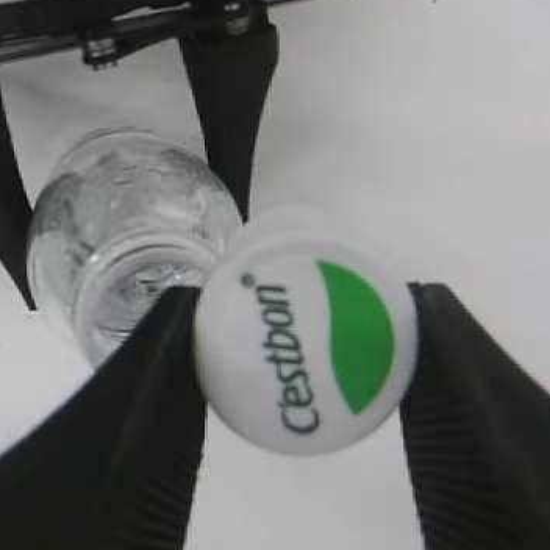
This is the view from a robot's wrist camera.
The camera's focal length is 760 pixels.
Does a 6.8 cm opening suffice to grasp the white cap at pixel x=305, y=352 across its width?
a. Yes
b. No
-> a
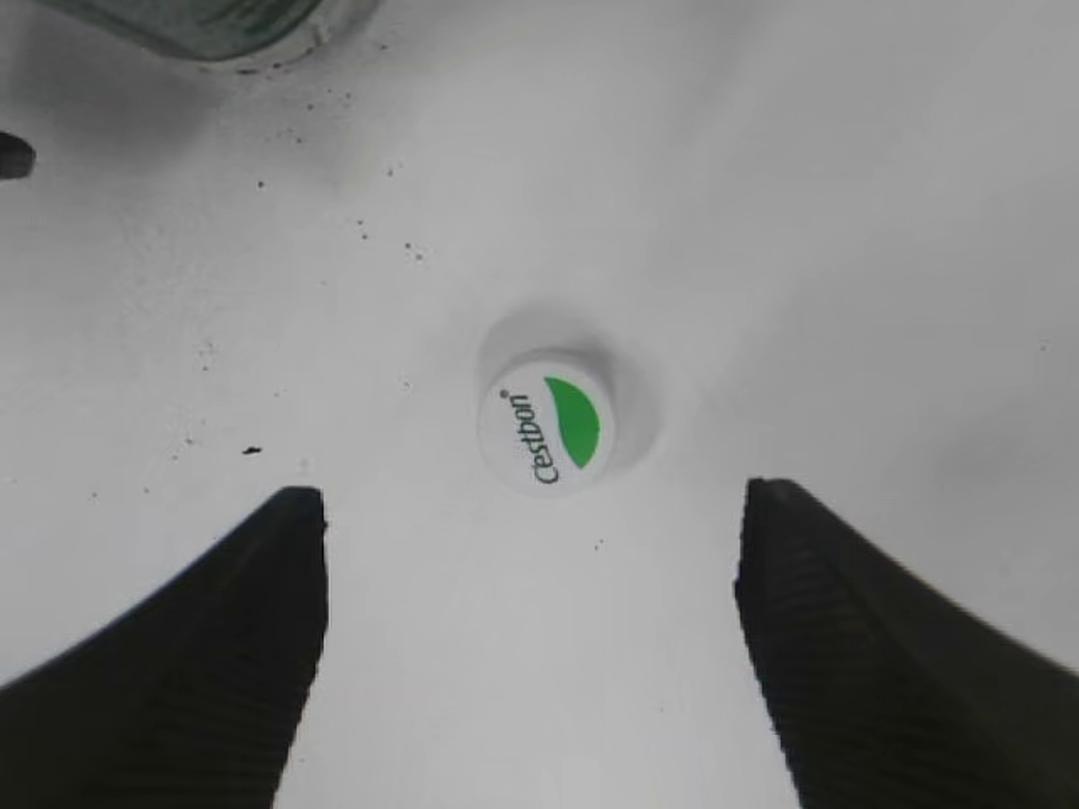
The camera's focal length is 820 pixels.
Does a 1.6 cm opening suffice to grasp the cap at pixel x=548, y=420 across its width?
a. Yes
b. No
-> b
